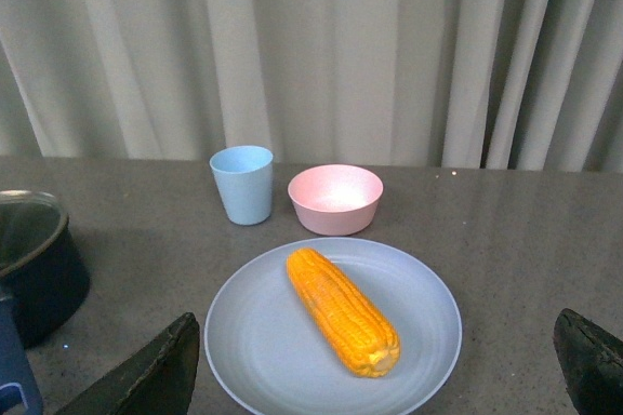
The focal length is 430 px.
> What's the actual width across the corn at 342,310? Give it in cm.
Approx. 4.8 cm.
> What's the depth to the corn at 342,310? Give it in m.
Approx. 0.361 m.
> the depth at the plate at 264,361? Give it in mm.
Approx. 373 mm.
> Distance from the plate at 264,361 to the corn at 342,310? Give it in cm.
Approx. 8.3 cm.
